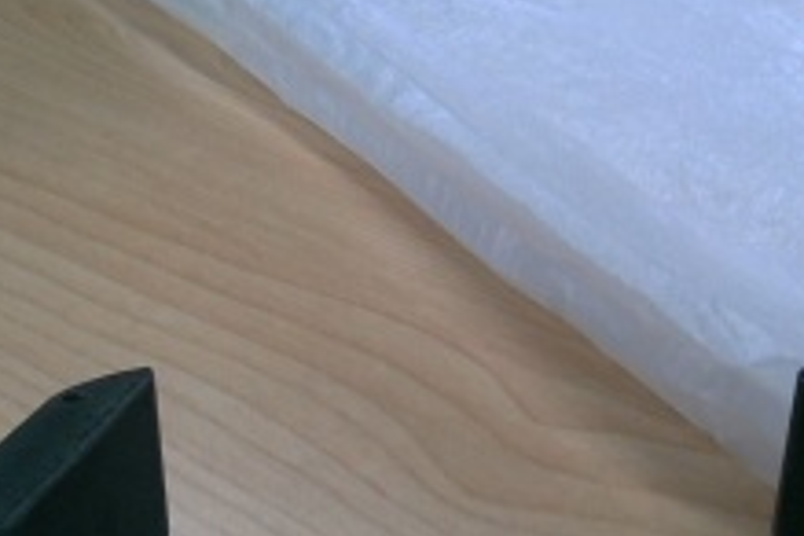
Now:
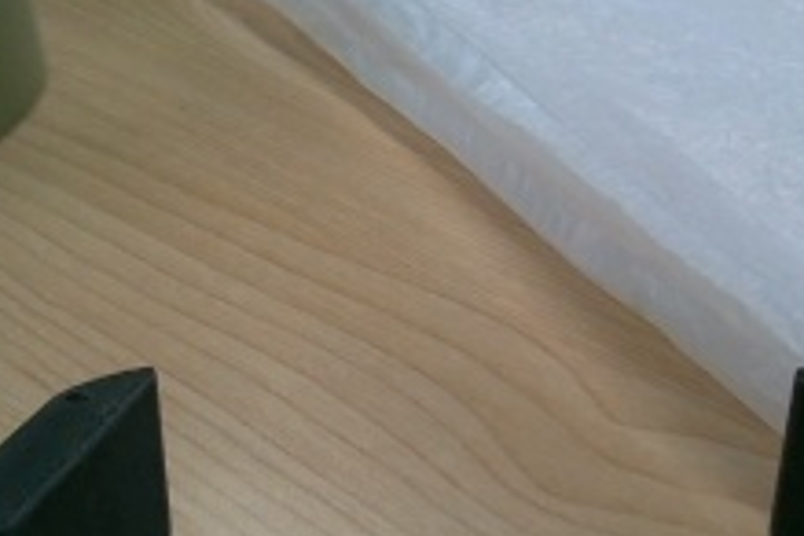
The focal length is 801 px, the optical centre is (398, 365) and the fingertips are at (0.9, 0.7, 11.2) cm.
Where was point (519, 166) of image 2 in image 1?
[438, 176]
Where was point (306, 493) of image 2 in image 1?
[234, 511]
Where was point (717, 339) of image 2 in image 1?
[632, 336]
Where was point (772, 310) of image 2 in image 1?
[678, 303]
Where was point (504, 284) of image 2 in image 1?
[426, 293]
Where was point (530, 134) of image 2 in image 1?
[445, 143]
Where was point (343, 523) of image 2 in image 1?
out of view
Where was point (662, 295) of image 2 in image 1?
[578, 296]
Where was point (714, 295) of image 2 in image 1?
[625, 293]
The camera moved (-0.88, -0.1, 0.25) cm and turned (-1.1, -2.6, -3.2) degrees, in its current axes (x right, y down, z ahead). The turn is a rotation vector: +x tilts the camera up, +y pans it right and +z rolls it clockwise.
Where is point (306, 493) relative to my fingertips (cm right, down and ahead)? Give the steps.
Match in image 1: (234, 511)
Lens distortion: small
Without the rotation = (234, 511) rotated by (1.1, 2.6, 3.2) degrees = (265, 486)
Parallax in x = 265 - 306 = -41 px
Pixels from centre = 265 - 398 = -133 px
Depth = (focal length · move right - pixels from centre · move ahead) / parallax = (801 · (-0.88) - (-133) · 0.25) / (-41) = (-704.88 - (-33.25)) / (-41) = -671.63 / (-41) = 16.4 cm
Right of the camera = (x - centre x) · depth / focal length = (306 - 398) · 16.4 / 801 = -1.9 cm
Down from the camera = (y - centre y) · depth / focal length = (493 - 365) · 16.4 / 801 = 2.6 cm
Offset = (right, down, depth) - fingertips = (-1.9, 2.6, 16.4) - (0.9, 0.7, 11.2) = (-2.8, 1.9, 5.2) cm
Would the fingertips close on that exact spot? no
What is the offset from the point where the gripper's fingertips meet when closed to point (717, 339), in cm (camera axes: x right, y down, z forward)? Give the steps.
Match in image 1: (632, 336)
Lens distortion: small
Without the rotation = (632, 336) rotated by (1.1, 2.6, 3.2) degrees = (674, 334)
Parallax in x = 674 - 717 = -43 px
Pixels from centre = 674 - 398 = 276 px
Depth = (focal length · move right - pixels from centre · move ahead) / parallax = (801 · (-0.88) - 276 · 0.25) / (-43) = (-704.88 - 69) / (-43) = -773.88 / (-43) = 18.0 cm
Right of the camera = (x - centre x) · depth / focal length = (717 - 398) · 18.0 / 801 = 7.2 cm
Down from the camera = (y - centre y) · depth / focal length = (339 - 365) · 18.0 / 801 = -0.6 cm
Offset = (right, down, depth) - fingertips = (7.2, -0.6, 18.0) - (0.9, 0.7, 11.2) = (6.3, -1.3, 6.8) cm
Would the fingertips close on that exact spot? no
